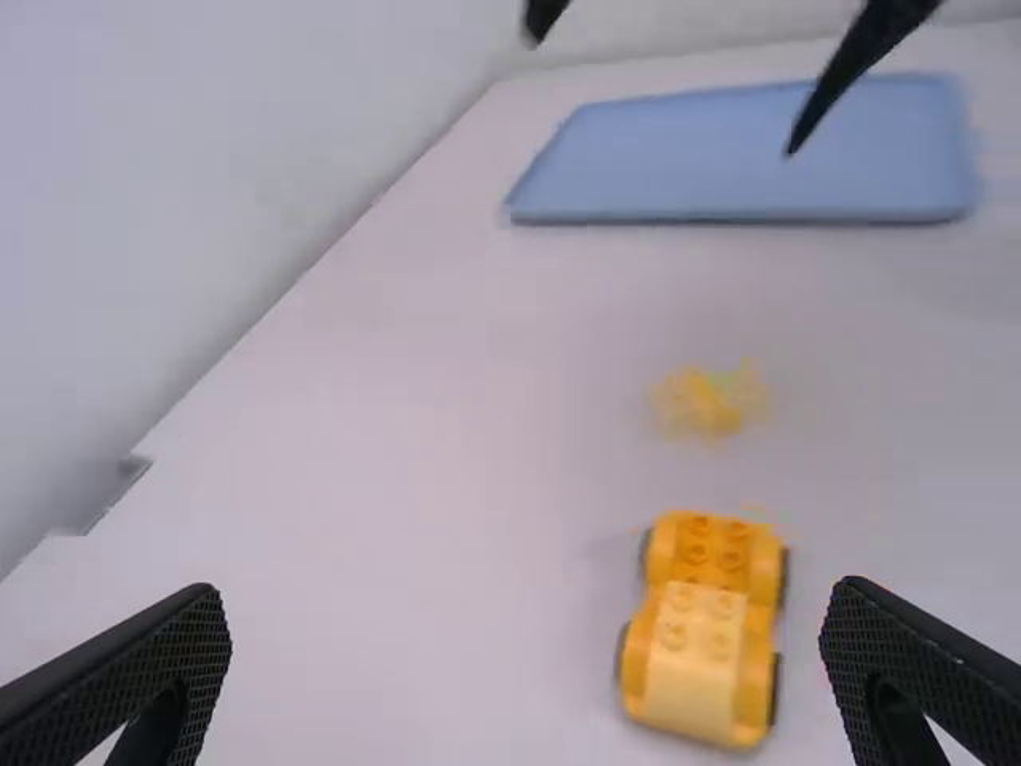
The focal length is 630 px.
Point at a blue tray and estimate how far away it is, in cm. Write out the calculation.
Location: (734, 152)
Edges: (541, 150), (973, 148)
Size in the image = √((973 − 541)² + (150 − 148)²) = 432 px
Real size ≈ 39.4 cm
Depth = focal length × real size ÷ size in the image = 630 × 39.4 ÷ 432 = 57.5 cm
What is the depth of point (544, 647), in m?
0.283
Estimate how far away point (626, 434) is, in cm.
36.6
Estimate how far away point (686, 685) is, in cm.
22.5
